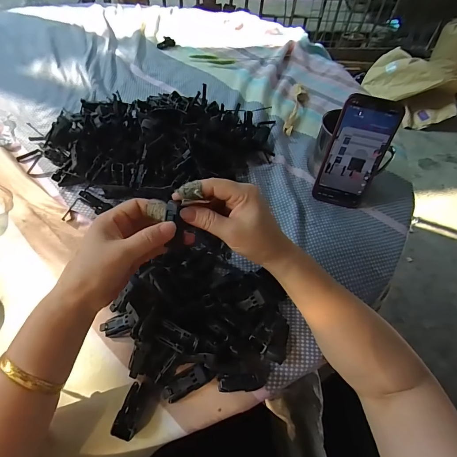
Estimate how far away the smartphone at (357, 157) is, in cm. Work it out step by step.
Opposite edges: (379, 98), (333, 204)
Actual size parallel to the image plane ≈ 16.6 cm
Size in pixels = √((379 − 333)² + (204 − 98)²) = 116 px
Focal length ≈ 310 px
Depth = focal length × actual size / size in pixels = 310 × 16.6 / 116 = 44.4 cm
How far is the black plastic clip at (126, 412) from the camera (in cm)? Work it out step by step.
Opposite edges: (142, 383), (120, 439)
Actual size parallel to the image plane ≈ 5.7 cm
Size in pixels = √((142 − 120)² + (439 − 383)²) = 60 px
Depth = focal length × actual size / size in pixels = 310 × 5.7 / 60 = 29.4 cm
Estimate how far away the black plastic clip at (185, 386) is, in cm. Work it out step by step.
Opposite edges: (163, 396), (209, 369)
Actual size parallel to the image plane ≈ 5.3 cm
Size in pixels = √((209 − 163)² + (396 − 369)²) = 53 px
Depth = focal length × actual size / size in pixels = 310 × 5.3 / 53 = 31.0 cm
